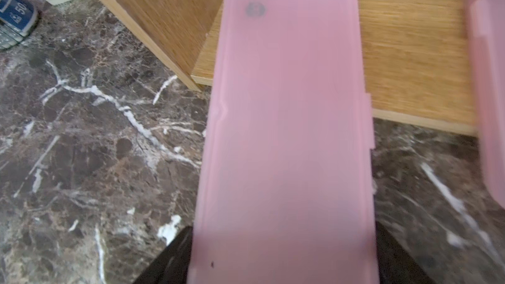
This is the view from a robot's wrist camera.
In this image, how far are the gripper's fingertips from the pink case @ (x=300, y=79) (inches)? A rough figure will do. Distance from the claw tips to the pink case @ (x=300, y=79) is estimated at 3 inches.
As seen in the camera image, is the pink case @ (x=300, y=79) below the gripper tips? No.
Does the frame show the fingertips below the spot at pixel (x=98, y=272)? No.
